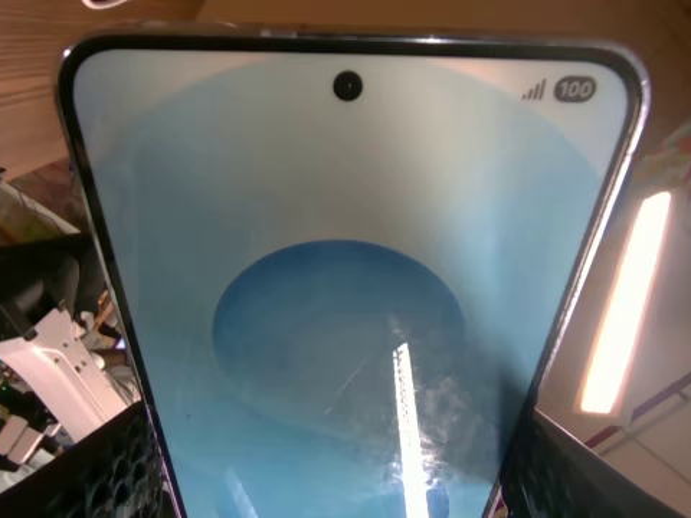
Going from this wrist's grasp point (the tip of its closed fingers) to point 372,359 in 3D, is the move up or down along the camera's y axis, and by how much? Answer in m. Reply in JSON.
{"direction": "up", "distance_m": 0.018}

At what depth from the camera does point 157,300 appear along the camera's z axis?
0.070 metres

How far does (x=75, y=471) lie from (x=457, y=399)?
0.058 m

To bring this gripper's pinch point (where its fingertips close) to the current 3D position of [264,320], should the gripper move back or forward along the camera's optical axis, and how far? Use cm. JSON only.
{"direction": "back", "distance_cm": 2.4}

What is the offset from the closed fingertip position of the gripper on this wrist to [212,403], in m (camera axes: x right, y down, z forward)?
(-0.020, -0.009, -0.015)

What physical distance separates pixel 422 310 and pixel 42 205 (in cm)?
221.9

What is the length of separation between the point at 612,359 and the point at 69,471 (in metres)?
2.100

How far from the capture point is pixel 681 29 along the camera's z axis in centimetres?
75.2

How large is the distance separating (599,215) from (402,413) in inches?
1.74

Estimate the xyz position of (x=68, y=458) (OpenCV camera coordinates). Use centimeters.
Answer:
(-4.0, 2.9, 6.6)

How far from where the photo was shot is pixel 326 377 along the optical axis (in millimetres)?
77

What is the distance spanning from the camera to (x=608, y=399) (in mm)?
1793

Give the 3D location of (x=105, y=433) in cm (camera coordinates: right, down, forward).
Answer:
(-3.9, 2.8, 7.4)

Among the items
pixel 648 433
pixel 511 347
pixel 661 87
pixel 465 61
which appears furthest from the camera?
pixel 648 433

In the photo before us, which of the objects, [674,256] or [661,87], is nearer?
[661,87]

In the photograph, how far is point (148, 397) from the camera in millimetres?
80

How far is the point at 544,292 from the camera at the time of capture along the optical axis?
0.223ft

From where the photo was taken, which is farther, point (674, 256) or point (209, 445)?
point (674, 256)

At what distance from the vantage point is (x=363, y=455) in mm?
86

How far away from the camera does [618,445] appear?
7.547ft

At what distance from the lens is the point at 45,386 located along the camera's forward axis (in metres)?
0.465

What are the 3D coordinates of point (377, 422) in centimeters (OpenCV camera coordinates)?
(0.6, 2.9, 8.2)

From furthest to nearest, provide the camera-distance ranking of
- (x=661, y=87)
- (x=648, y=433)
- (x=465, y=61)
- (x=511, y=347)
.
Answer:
1. (x=648, y=433)
2. (x=661, y=87)
3. (x=511, y=347)
4. (x=465, y=61)

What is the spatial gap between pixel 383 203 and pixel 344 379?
0.032m

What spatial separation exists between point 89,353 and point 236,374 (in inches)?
20.05

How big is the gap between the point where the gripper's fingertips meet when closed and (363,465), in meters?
0.011

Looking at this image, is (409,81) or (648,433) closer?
(409,81)
